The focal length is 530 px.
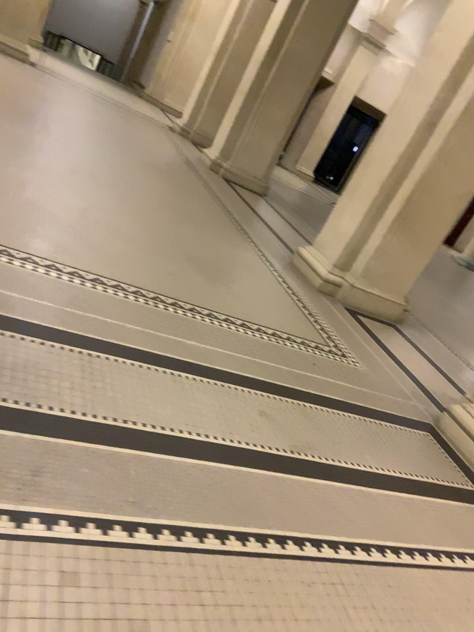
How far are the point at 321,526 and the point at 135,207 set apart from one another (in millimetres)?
3409

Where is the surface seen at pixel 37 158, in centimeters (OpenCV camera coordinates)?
(-173, -131, 457)

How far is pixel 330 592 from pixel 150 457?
78cm

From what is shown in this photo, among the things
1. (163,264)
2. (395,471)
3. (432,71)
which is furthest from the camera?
(432,71)

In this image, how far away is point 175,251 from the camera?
4.15 m

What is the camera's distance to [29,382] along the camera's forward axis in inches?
78.3

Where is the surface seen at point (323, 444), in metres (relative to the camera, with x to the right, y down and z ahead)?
(0.44, 0.68, 2.63)

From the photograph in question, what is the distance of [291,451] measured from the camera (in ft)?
8.00

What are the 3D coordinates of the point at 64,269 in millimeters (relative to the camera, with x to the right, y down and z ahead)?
(-970, -226, 2961)

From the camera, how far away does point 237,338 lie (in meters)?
3.25

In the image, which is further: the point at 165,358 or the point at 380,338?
the point at 380,338

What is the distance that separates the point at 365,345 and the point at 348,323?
37 cm

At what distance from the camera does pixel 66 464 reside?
1.72m

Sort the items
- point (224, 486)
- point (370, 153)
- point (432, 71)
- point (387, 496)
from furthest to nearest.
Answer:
point (370, 153) > point (432, 71) > point (387, 496) > point (224, 486)

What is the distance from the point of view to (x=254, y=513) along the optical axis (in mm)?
1931

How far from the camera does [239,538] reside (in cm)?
180

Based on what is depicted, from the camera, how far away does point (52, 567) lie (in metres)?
1.38

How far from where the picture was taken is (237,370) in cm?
288

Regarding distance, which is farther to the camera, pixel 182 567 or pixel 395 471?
pixel 395 471

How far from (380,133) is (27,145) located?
323 cm

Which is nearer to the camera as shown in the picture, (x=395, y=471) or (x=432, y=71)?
(x=395, y=471)

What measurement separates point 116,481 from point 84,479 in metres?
0.11

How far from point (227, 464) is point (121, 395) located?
52cm
